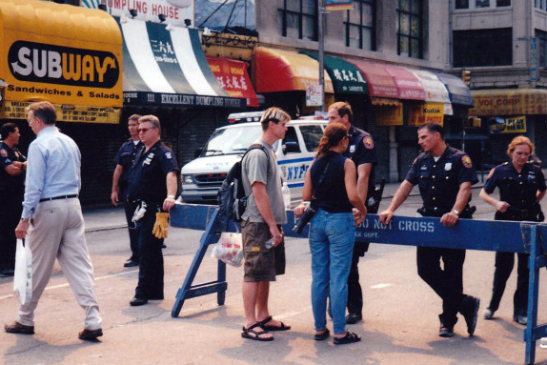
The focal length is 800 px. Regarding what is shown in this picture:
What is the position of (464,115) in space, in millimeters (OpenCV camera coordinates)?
(9291, -3246, 39286)

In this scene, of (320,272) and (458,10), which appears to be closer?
(320,272)

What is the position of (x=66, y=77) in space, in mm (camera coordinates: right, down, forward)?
(-4903, -2480, 18924)

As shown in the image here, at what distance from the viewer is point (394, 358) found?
6118 millimetres

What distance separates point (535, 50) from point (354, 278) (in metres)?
45.0

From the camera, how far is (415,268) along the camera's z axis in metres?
10.6

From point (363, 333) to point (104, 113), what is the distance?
1409cm

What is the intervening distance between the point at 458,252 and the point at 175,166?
309 centimetres

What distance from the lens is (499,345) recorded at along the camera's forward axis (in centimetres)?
657

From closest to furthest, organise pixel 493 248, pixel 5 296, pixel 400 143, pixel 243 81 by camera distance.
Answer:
pixel 493 248 → pixel 5 296 → pixel 243 81 → pixel 400 143

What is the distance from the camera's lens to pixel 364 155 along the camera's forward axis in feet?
23.8

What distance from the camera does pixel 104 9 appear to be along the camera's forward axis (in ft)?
69.9

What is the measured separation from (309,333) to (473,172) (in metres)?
1.95

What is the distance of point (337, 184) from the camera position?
6.42 m

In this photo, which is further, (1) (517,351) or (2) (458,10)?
(2) (458,10)

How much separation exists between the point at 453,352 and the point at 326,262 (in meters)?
1.21

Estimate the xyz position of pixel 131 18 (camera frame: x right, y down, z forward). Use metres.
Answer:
(-3.87, -4.49, 21.91)

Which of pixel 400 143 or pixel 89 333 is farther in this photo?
pixel 400 143

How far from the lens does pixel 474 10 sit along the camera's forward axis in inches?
2028

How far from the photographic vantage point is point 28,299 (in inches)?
268

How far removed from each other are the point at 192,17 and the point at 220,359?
63.7 feet

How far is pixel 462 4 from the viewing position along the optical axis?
52129 mm

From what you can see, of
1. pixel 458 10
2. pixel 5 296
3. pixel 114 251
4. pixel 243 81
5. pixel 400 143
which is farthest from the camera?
pixel 458 10
